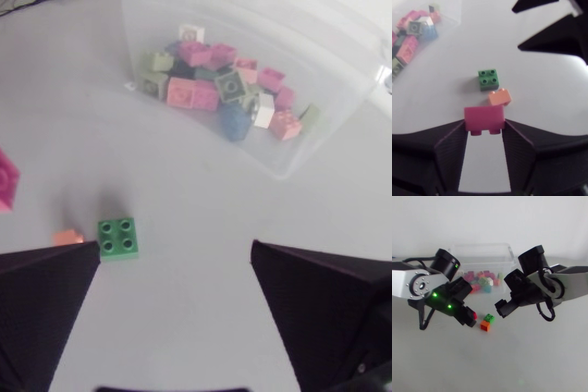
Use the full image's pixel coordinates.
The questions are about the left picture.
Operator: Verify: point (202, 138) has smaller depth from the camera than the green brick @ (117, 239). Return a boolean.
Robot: false
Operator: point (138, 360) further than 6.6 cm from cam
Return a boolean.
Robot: true
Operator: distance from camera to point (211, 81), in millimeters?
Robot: 223 mm
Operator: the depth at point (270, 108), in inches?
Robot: 8.0 in
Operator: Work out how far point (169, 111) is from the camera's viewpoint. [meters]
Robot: 0.297 m
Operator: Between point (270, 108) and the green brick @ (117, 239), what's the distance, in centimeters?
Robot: 17.3 cm
